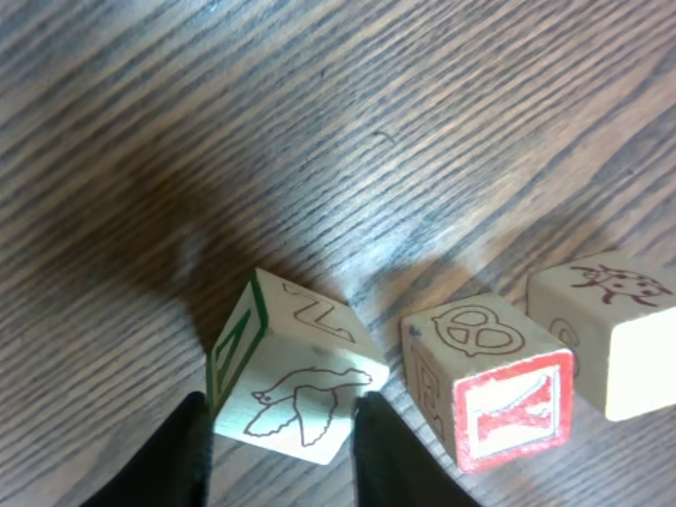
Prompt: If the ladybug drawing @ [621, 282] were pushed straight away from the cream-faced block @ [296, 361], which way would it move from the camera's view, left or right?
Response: right

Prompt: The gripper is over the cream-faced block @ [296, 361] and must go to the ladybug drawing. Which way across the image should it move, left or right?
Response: right

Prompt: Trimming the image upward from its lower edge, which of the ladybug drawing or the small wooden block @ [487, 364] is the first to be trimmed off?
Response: the small wooden block

